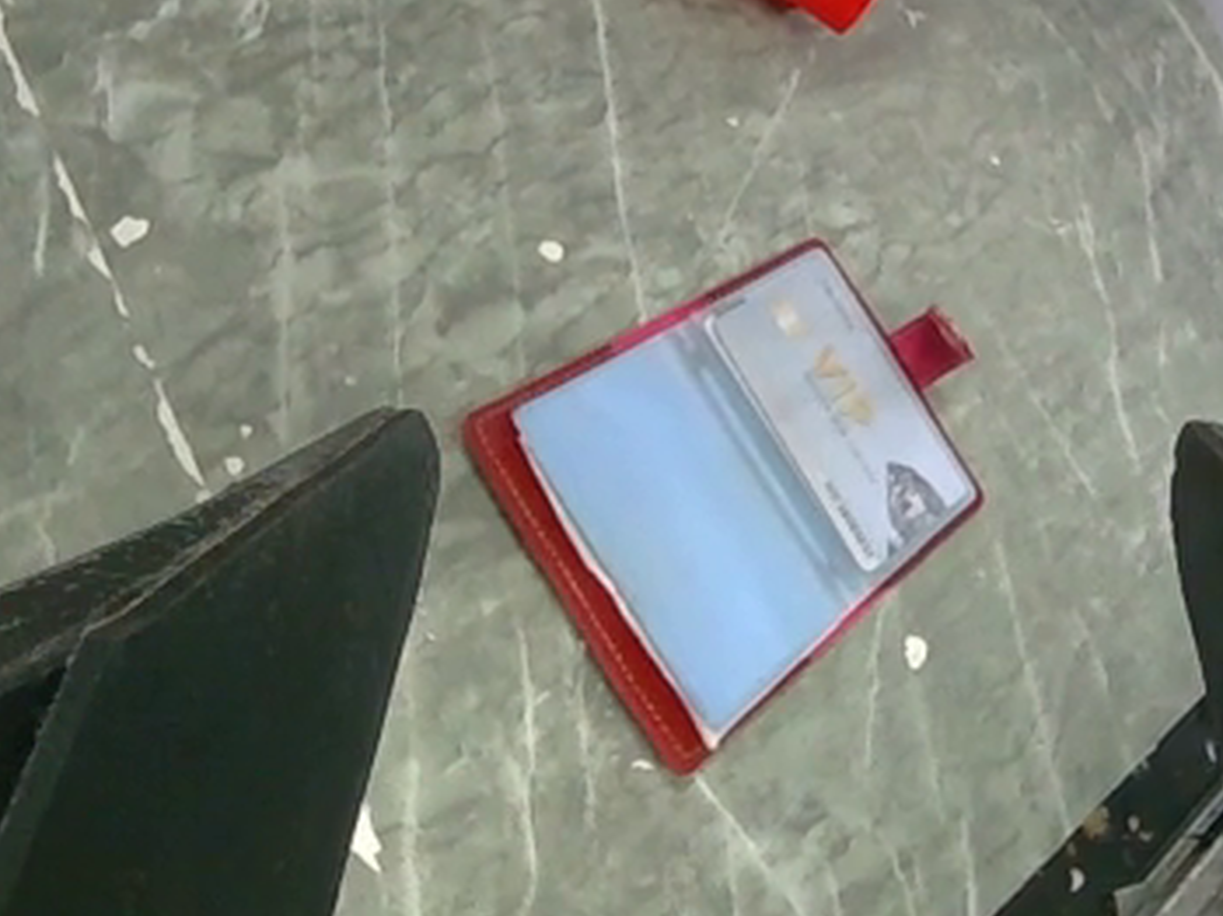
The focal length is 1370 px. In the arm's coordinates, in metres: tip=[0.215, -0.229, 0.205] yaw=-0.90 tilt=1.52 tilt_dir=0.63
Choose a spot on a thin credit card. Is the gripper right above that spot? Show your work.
Thin credit card: at (801, 344)
Spot straight below the gripper: (228, 812)
Error right in the picture ≈ 0.125 m
Error up in the picture ≈ 0.155 m
Picture right, in the arm's axes = (cos(yaw), sin(yaw)) = (cos(-0.90), sin(-0.90)) = (0.622, -0.783)
Picture up, in the arm's axes = (-sin(yaw), cos(yaw)) = (0.783, 0.622)
Move = error right × picture right + error up × picture up = 0.125 × (0.622, -0.783) + 0.155 × (0.783, 0.622) = (0.199, -0.001) m
Target = tip + move = (0.215, -0.229) + (0.199, -0.001) = (0.414, -0.230) m
Length of the move = √(0.199² + (-0.001)²) = 0.199 m
Lined up (within 0.02 m)? 0.199 ≥ 0.02, so no
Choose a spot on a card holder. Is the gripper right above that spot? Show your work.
Card holder: at (927, 344)
Spot straight below the gripper: (228, 812)
Error right in the picture ≈ 0.180 m
Error up in the picture ≈ 0.178 m
Picture right, in the arm's axes = (cos(yaw), sin(yaw)) = (cos(-0.90), sin(-0.90)) = (0.622, -0.783)
Picture up, in the arm's axes = (-sin(yaw), cos(yaw)) = (0.783, 0.622)
Move = error right × picture right + error up × picture up = 0.180 × (0.622, -0.783) + 0.178 × (0.783, 0.622) = (0.251, -0.030) m
Target = tip + move = (0.215, -0.229) + (0.251, -0.030) = (0.466, -0.259) m
Length of the move = √(0.251² + (-0.030)²) = 0.253 m
Lined up (within 0.02 m)? 0.253 ≥ 0.02, so no
